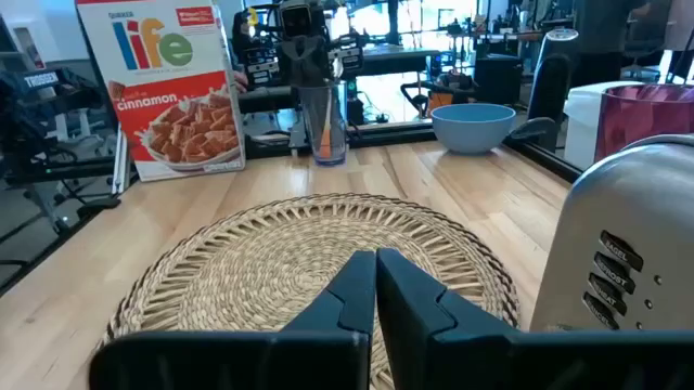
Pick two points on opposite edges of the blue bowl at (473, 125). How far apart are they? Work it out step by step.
True size ~ 13.4 cm
Opposite edges: (433, 128), (511, 128)
Apparent size = 511 - 433 = 78 px
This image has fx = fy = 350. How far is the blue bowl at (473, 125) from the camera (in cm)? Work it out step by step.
Distance = focal length * true size / apparent size = 350 * 13.4 / 78 = 60.1 cm
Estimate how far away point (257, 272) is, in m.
0.360
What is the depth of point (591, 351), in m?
0.036
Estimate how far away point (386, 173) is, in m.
0.590
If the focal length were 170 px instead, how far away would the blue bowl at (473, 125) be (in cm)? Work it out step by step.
Distance = focal length * true size / apparent size = 170 * 13.4 / 78 = 29.2 cm
